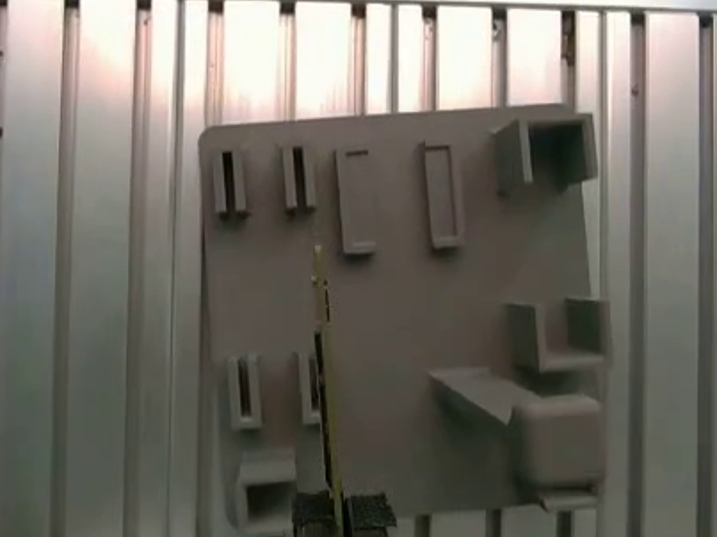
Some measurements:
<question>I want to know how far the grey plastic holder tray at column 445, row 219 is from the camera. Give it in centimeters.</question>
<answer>37.5</answer>
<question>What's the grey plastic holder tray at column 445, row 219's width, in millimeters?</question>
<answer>203</answer>
